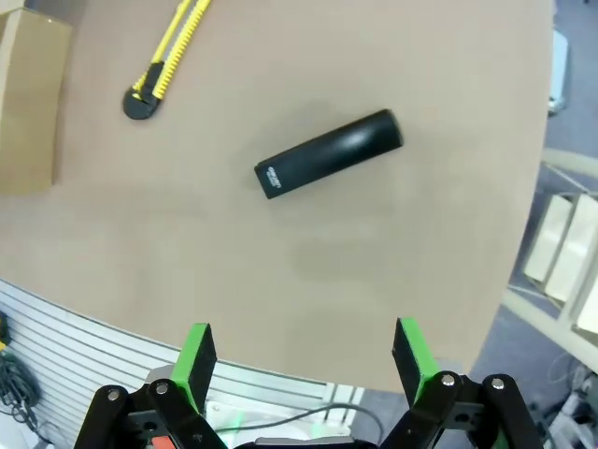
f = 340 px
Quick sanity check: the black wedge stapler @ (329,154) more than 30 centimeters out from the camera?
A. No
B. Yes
A
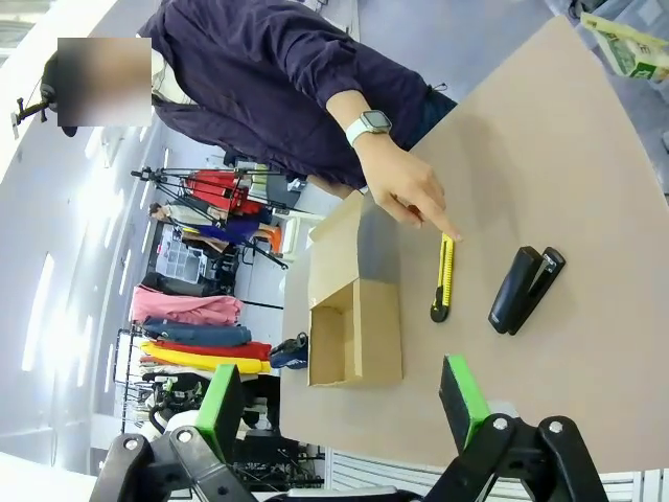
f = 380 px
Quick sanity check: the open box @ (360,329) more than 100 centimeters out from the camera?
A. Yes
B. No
B
